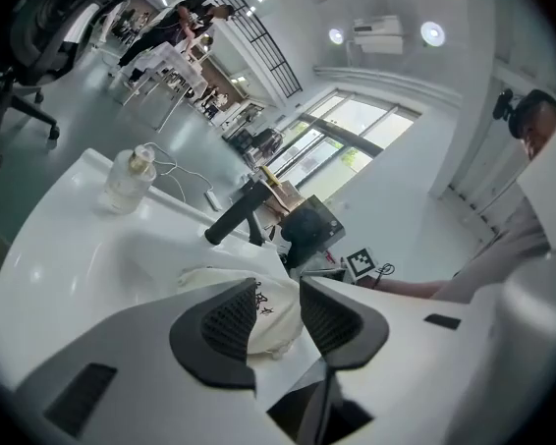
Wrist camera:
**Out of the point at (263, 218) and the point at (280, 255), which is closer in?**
point at (280, 255)

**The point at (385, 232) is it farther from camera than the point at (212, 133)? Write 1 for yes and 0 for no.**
0

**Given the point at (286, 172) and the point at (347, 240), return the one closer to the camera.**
point at (347, 240)

